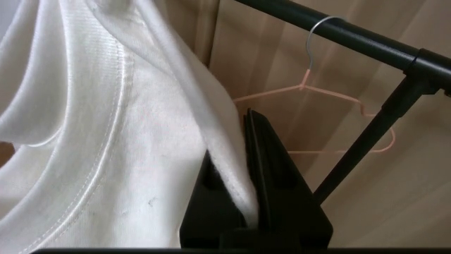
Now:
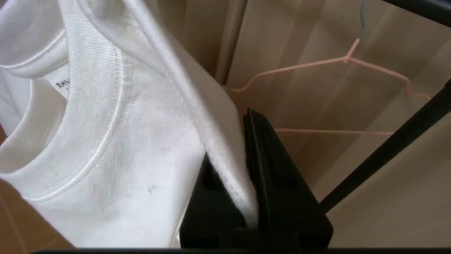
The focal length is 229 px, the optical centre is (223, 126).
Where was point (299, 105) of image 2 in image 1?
hidden
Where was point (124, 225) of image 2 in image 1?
out of view
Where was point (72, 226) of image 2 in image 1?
out of view
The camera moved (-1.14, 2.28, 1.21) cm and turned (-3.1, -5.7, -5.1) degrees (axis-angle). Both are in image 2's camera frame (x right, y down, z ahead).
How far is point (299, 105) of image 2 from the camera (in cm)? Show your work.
Same point in image 1: hidden, so can't triangulate
Estimated depth ≈ 62.0 cm
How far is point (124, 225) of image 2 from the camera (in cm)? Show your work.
Same point in image 1: out of view, so can't triangulate
Estimated depth ≈ 17.9 cm
